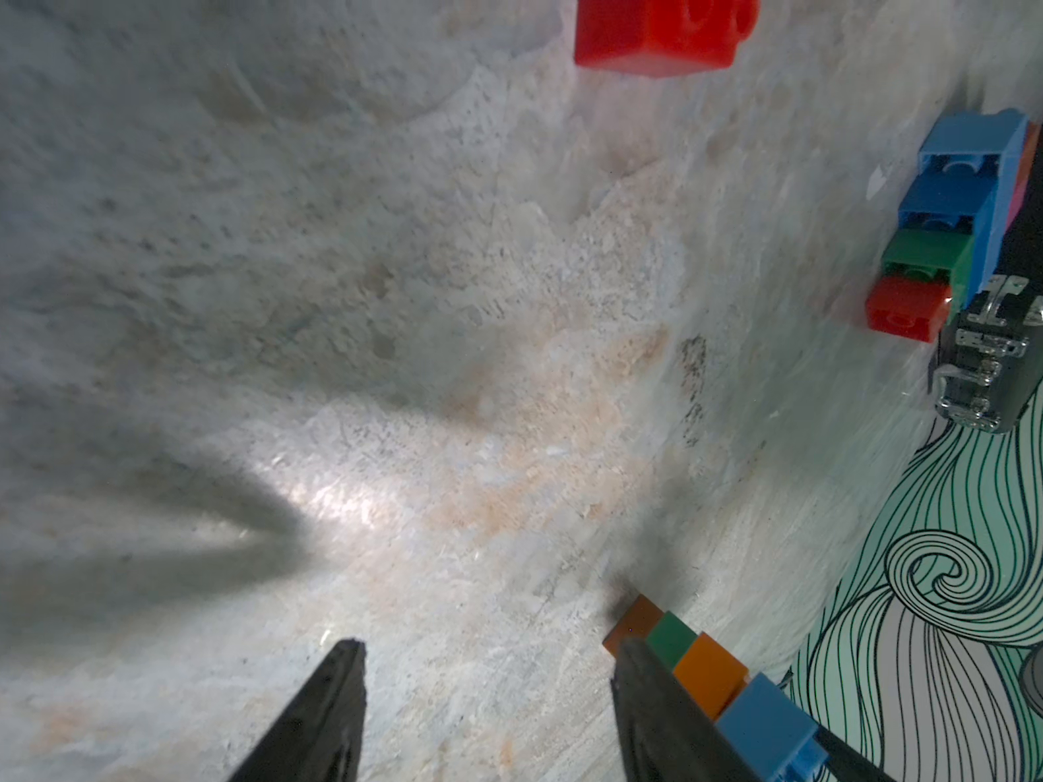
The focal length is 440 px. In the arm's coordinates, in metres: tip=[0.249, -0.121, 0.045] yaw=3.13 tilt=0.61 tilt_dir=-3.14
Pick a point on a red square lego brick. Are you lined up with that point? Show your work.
Red square lego brick: pixel (636, 37)
Where the gripper would land if it went straight down: (411, 546)
Gap right in the picture ≈ 0.049 m
Gap up in the picture ≈ 0.109 m
Picture right, in the arm's axes = (cos(yaw), sin(yaw)) = (cos(3.13), sin(3.13)) = (-1.000, 0.012)
Picture up, in the arm's axes = (-sin(yaw), cos(yaw)) = (-0.012, -1.000)
Move = gap right · picture right + gap up · picture up = 0.049 · (-1.000, 0.012) + 0.109 · (-0.012, -1.000) = (-0.050, -0.108) m
Goal = tip + move = (0.249, -0.121) + (-0.050, -0.108) = (0.199, -0.229) m
Distance to move = √((-0.050)² + (-0.108)²) = 0.119 m
Lined up (within 0.02 m)? 0.119 ≥ 0.02, so no
